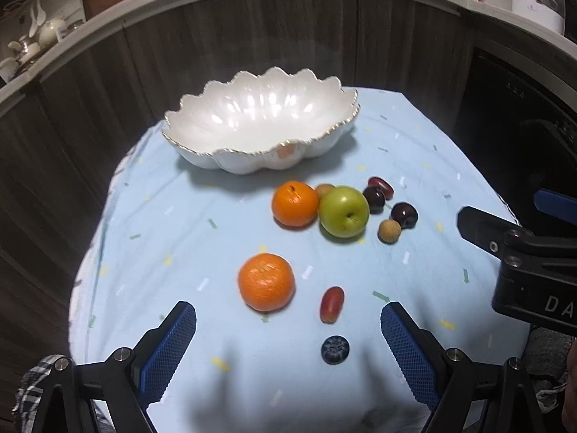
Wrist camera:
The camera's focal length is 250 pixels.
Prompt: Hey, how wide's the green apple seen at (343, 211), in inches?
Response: Roughly 1.8 in.

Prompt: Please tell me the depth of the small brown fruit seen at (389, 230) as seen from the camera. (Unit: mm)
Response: It's 219 mm away.

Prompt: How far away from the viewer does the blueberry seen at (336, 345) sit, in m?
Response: 0.164 m or so.

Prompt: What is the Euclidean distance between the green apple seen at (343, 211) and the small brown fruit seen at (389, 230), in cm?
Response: The distance is about 5.2 cm.

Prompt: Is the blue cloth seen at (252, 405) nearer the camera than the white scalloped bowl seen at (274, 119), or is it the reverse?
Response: The blue cloth, I think.

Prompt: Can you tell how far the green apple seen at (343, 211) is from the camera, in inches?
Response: Estimated at 8.2 in.

